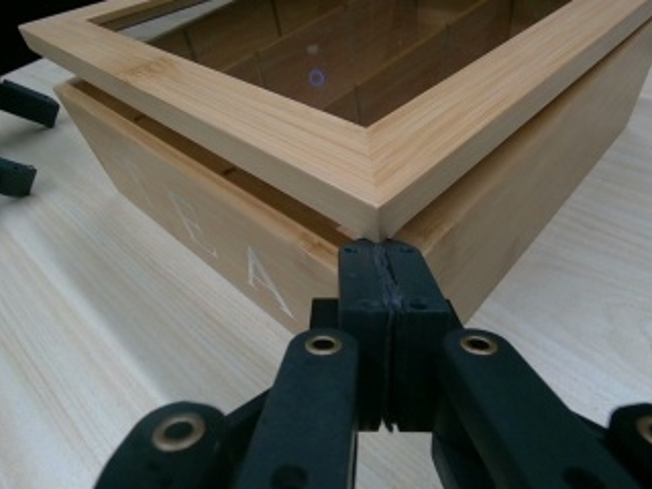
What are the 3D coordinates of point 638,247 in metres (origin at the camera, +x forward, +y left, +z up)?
(0.203, -0.147, -0.001)

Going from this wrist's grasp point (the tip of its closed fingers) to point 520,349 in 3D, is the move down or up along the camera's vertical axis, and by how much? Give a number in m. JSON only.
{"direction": "down", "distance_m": 0.034}

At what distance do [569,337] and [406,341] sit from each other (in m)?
0.137

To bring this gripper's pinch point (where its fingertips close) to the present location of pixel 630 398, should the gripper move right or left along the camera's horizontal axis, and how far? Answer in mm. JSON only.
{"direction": "right", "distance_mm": 101}

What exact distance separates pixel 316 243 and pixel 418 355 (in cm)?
5.3

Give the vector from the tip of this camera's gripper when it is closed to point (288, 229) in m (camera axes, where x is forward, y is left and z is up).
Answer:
(0.019, 0.023, 0.013)

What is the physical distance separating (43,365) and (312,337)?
0.191 meters

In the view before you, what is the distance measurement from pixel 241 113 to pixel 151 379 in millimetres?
128

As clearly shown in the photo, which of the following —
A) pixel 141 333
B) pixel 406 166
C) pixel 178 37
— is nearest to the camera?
pixel 406 166

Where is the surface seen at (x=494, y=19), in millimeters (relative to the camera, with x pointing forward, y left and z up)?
(271, -104, 140)

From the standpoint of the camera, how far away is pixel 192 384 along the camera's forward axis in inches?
7.46

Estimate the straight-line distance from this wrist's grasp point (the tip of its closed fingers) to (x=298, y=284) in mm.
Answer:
44

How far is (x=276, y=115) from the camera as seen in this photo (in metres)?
0.123

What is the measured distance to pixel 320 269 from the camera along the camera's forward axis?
11.8 cm

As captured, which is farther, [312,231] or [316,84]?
[316,84]

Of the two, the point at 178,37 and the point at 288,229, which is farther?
the point at 178,37

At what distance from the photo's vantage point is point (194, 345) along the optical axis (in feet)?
0.664

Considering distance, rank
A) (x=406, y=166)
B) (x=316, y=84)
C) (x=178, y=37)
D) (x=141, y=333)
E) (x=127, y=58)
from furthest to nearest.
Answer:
(x=316, y=84), (x=178, y=37), (x=141, y=333), (x=127, y=58), (x=406, y=166)

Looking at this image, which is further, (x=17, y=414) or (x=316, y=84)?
(x=316, y=84)

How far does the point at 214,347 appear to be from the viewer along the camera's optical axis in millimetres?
200

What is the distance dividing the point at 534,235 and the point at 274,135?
0.504 ft

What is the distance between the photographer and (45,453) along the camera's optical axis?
0.585 feet

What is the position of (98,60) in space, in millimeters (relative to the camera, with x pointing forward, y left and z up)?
(182, 93, 75)

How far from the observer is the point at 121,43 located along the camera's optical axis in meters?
0.194

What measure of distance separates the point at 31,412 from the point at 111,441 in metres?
0.043

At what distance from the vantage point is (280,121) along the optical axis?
119 millimetres

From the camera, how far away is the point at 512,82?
12.3 cm
